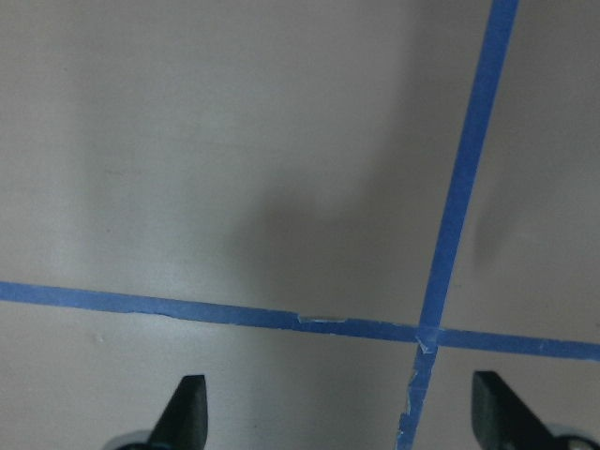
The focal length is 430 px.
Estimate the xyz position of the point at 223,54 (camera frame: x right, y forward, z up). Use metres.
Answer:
(-0.031, 0.169, 0.067)

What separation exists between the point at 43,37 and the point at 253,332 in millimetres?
151

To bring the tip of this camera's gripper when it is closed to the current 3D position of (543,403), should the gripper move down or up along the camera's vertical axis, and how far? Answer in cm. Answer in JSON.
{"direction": "down", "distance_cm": 3.3}

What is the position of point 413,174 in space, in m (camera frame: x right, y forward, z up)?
(0.047, 0.184, 0.022)

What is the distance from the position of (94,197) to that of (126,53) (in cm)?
6.1

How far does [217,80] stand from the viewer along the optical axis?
0.172 meters

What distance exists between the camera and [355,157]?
182mm

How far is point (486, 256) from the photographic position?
0.196 m

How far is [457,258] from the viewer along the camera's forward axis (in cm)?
19.6

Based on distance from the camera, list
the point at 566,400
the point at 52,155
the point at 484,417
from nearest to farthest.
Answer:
1. the point at 484,417
2. the point at 52,155
3. the point at 566,400

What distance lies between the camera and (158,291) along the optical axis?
0.202 m

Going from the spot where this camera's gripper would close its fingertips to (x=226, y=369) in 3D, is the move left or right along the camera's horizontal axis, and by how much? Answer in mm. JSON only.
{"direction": "left", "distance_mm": 50}

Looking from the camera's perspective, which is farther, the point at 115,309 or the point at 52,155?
the point at 115,309

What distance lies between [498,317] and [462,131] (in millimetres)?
91

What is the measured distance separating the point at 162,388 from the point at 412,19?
0.203 metres

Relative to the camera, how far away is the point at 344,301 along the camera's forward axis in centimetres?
20.3

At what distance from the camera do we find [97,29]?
6.54 inches

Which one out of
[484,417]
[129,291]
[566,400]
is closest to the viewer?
[484,417]

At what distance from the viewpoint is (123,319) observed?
0.206 metres

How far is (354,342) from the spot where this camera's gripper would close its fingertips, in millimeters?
52

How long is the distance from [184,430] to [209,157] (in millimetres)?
105

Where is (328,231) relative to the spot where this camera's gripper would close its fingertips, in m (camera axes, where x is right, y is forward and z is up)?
(-0.001, 0.032, 0.056)

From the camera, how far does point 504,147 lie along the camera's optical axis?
180 mm

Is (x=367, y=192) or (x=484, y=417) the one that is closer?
(x=484, y=417)

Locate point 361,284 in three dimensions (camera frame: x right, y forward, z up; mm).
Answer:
(27, 201, -27)

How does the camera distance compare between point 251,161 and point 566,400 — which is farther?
point 566,400

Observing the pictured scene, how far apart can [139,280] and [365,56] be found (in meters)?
0.138
